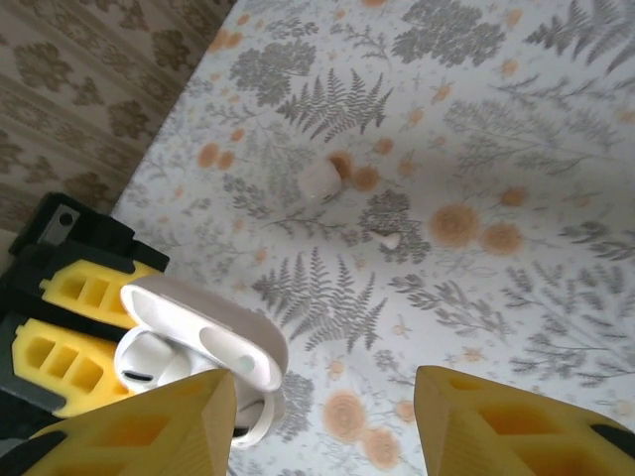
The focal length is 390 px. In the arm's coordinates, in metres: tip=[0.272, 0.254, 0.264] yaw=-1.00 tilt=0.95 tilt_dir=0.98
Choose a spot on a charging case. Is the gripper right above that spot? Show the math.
Charging case: at (216, 331)
Spot straight below the gripper: (482, 394)
Gap right in the image ≈ -0.033 m
Gap up in the image ≈ 0.015 m
Image right, in the arm's axes = (cos(yaw), sin(yaw)) = (cos(-1.00), sin(-1.00)) = (0.540, -0.841)
Image up, in the arm's axes = (-sin(yaw), cos(yaw)) = (0.841, 0.540)
Move = gap right * image right + gap up * image up = -0.033 * (0.540, -0.841) + 0.015 * (0.841, 0.540) = (-0.005, 0.036) m
Target = tip + move = (0.272, 0.254) + (-0.005, 0.036) = (0.267, 0.290) m
Distance to move = sqrt((-0.005)^2 + 0.036^2) = 0.036 m
Lined up (within 0.02 m)? 0.036 >= 0.02, so no
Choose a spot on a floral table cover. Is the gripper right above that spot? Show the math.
Floral table cover: at (472, 123)
Spot straight below the gripper: (482, 394)
Gap right in the image ≈ 0.033 m, after correcting for the viewing angle (in raw pixels, the point is left of the landing spot)
Gap up in the image ≈ 0.237 m
Image right, in the arm's axes = (cos(yaw), sin(yaw)) = (cos(-1.00), sin(-1.00)) = (0.540, -0.841)
Image up, in the arm's axes = (-sin(yaw), cos(yaw)) = (0.841, 0.540)
Move = gap right * image right + gap up * image up = 0.033 * (0.540, -0.841) + 0.237 * (0.841, 0.540) = (0.217, 0.100) m
Target = tip + move = (0.272, 0.254) + (0.217, 0.100) = (0.489, 0.354) m
Distance to move = sqrt(0.217^2 + 0.100^2) = 0.239 m
Lined up (within 0.02 m)? 0.239 >= 0.02, so no
